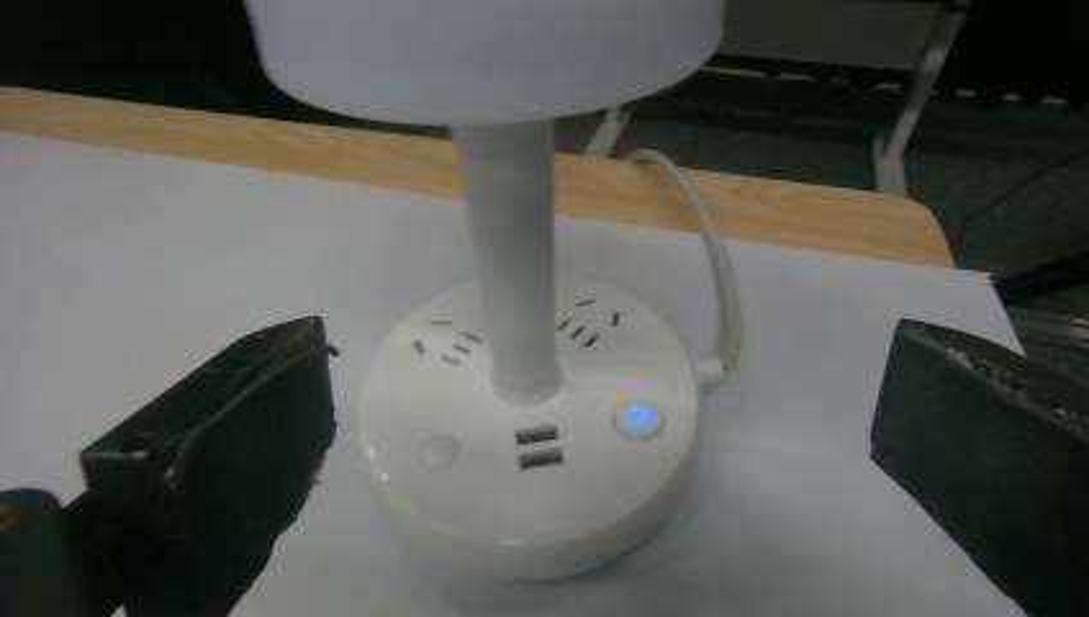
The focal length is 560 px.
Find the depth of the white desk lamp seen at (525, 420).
About 17.9 cm
